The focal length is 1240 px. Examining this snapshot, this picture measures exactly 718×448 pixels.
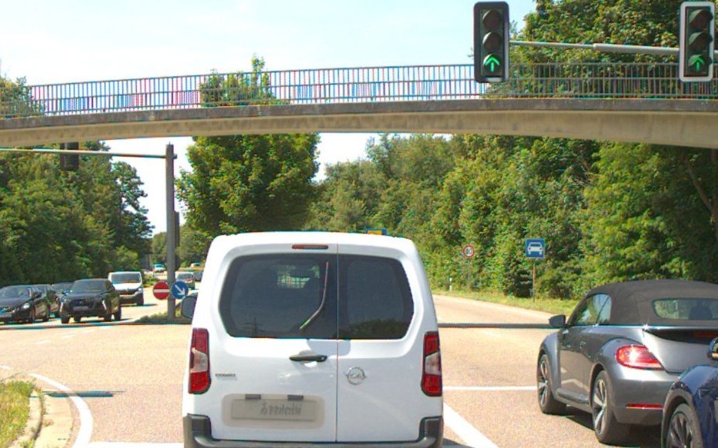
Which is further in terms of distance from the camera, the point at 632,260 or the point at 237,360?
the point at 632,260

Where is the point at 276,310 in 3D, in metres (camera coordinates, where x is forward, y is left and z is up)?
(9.45, 0.63, -0.63)

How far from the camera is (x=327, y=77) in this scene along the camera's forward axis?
36.8 metres

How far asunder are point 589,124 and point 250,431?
95.7 ft

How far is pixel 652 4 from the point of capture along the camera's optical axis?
40.4m

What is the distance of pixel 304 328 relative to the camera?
792 cm

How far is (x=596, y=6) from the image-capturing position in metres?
39.9

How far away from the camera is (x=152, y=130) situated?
39.1 metres

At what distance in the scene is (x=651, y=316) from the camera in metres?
11.6

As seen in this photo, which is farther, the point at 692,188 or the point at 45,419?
the point at 692,188

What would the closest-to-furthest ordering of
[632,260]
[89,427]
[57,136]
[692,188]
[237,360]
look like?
[237,360], [89,427], [57,136], [692,188], [632,260]

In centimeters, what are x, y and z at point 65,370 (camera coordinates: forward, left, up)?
(2023, 481, -229)

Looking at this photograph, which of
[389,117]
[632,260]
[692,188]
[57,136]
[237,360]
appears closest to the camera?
[237,360]

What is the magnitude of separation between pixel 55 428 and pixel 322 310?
5471 millimetres

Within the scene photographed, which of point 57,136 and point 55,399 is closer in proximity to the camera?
point 55,399

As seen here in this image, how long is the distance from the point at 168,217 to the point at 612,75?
1504cm

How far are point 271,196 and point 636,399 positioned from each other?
37.2 meters

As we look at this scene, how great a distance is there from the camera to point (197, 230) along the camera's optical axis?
1976 inches

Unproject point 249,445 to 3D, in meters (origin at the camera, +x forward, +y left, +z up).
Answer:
(7.85, 0.69, -1.34)

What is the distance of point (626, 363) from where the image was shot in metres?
11.3

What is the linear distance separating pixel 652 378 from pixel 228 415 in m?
4.76

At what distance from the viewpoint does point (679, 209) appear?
136 feet

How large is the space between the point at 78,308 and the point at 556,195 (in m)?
23.8
